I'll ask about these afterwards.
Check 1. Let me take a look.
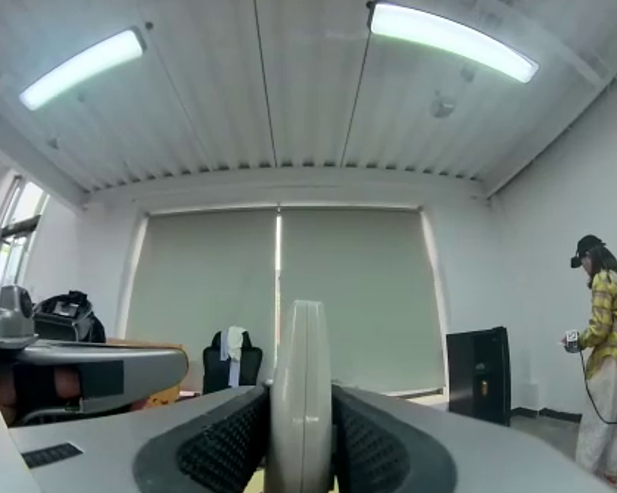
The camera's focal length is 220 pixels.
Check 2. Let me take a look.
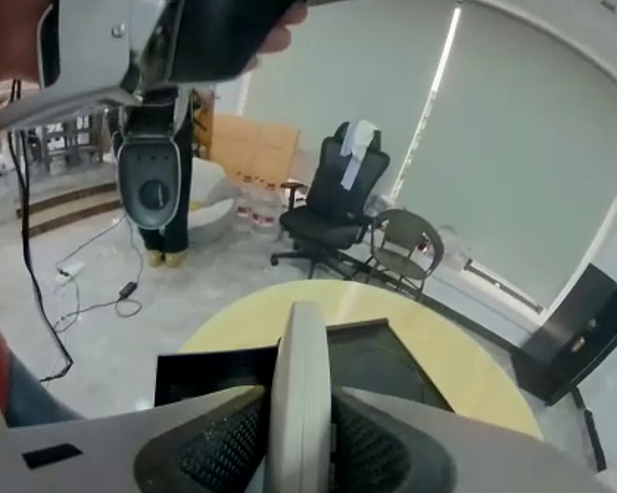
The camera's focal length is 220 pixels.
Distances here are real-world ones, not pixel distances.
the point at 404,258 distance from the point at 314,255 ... 0.84 m
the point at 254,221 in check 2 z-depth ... 2.34 m
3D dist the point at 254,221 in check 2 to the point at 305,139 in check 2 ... 1.09 m
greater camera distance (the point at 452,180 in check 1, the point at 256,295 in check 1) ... the point at 452,180 in check 1
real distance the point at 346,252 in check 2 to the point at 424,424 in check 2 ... 2.30 m
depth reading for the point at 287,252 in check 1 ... 2.81 m
